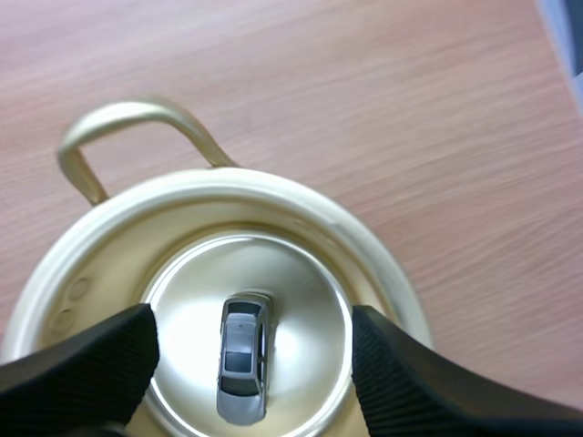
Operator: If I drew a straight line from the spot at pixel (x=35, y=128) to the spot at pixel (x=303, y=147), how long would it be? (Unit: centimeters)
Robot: 16.9
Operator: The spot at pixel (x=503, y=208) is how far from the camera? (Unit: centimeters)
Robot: 20.4
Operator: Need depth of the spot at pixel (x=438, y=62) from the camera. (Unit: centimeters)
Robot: 21.3
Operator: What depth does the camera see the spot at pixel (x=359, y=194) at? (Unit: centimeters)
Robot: 20.9
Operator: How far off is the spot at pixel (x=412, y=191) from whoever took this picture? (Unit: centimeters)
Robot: 20.7
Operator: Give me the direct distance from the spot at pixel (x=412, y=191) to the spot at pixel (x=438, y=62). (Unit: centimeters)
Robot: 8.1
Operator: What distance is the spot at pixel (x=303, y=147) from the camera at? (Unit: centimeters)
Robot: 21.2
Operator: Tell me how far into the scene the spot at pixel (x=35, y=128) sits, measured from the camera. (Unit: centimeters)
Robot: 22.0
